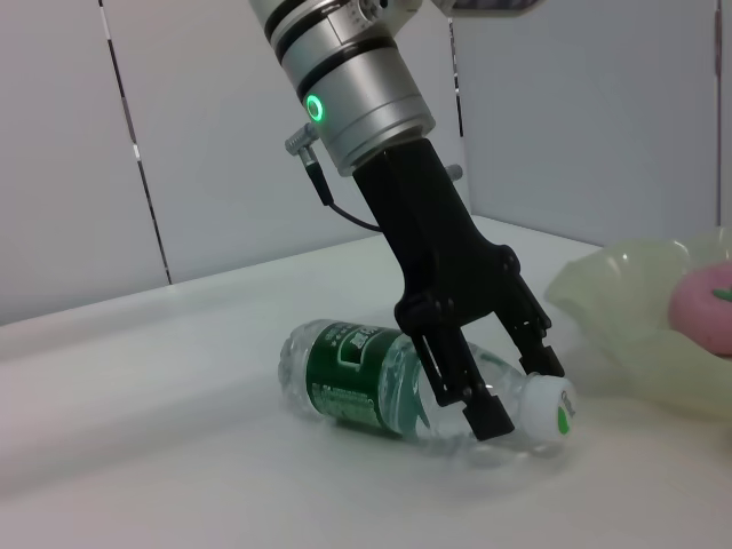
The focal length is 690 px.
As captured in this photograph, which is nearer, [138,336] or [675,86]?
[675,86]

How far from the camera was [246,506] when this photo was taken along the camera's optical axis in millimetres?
364

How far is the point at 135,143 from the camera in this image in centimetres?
76.1

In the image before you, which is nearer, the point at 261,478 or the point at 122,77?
the point at 261,478

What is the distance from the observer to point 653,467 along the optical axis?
1.141ft

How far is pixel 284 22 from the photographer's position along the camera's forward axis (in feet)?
1.081

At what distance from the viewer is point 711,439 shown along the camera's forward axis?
0.364m

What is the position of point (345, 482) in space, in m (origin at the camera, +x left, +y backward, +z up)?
(0.015, -0.372, -0.110)

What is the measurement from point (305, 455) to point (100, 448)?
0.143 metres

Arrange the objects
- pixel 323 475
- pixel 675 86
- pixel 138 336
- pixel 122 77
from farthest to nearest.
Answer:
pixel 122 77 > pixel 138 336 > pixel 675 86 > pixel 323 475

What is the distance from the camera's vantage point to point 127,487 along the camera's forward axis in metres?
0.397

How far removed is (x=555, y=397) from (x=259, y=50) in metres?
0.583

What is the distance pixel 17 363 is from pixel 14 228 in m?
0.185

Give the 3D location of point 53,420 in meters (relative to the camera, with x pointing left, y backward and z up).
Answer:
(0.227, -0.497, -0.103)

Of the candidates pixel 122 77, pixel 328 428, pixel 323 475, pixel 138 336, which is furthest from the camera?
pixel 122 77

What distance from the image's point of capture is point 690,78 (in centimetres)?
56.0

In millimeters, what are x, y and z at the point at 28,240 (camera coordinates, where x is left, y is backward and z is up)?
(368, -745, 38)

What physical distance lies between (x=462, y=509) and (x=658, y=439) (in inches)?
4.58

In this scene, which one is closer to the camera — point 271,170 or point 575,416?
point 575,416

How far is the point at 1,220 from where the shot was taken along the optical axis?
0.732 meters

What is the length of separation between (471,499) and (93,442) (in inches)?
10.18

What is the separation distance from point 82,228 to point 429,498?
0.563 metres

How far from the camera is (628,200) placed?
0.658m
